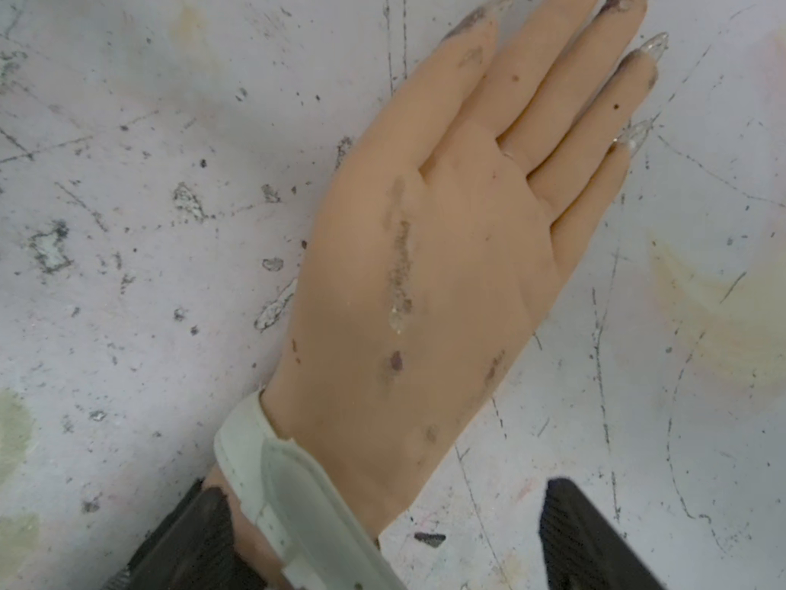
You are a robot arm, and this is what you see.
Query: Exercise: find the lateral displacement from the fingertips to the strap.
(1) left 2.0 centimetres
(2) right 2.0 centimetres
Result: (1) left 2.0 centimetres
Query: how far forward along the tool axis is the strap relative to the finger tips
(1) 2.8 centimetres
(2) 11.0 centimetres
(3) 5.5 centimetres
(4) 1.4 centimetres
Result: (4) 1.4 centimetres
